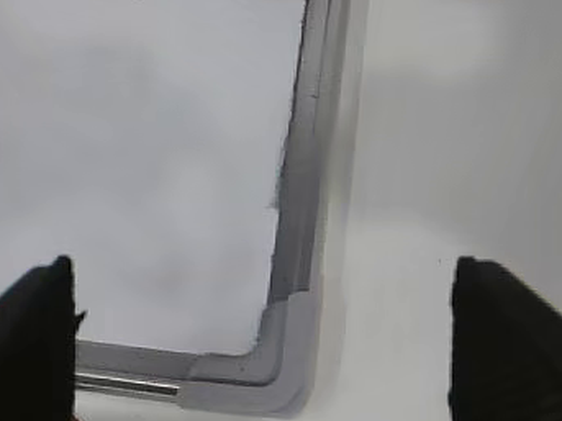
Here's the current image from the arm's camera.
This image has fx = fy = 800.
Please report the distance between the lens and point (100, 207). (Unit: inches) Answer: ~14.3 inches.
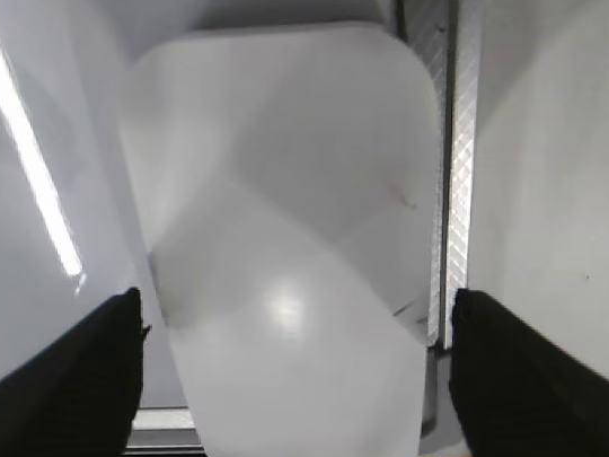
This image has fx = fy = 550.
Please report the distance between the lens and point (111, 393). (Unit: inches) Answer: ~4.0 inches.
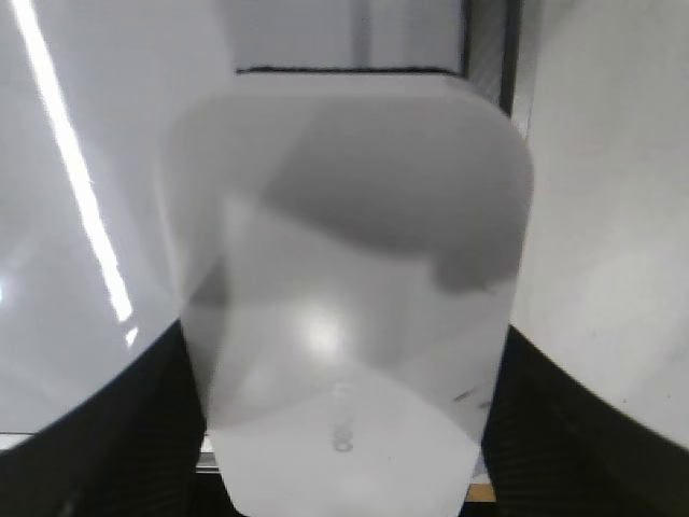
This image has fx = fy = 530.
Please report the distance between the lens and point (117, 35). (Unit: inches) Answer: ~5.1 inches.
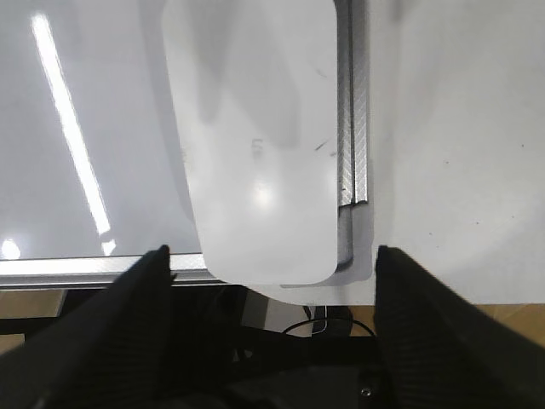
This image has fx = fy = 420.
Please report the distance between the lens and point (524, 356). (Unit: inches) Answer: ~2.7 inches.
